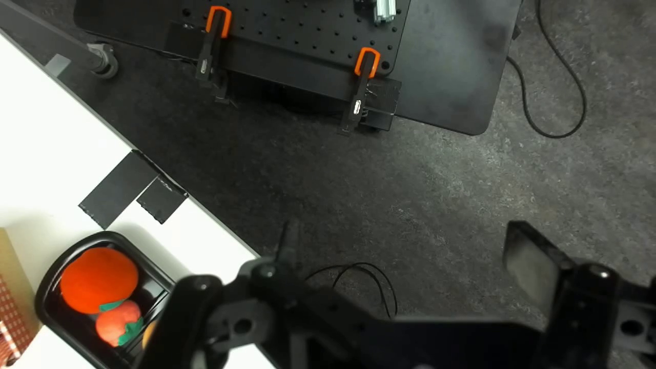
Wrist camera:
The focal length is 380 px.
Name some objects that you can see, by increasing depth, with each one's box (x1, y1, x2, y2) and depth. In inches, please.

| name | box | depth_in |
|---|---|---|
| red checkered cloth | [0, 275, 33, 367] | 17.0 |
| cardboard box | [0, 228, 40, 367] | 17.7 |
| orange toy fruit | [59, 247, 138, 314] | 17.9 |
| orange toy fruit | [95, 300, 143, 347] | 18.8 |
| black plastic tray | [35, 231, 174, 369] | 19.7 |

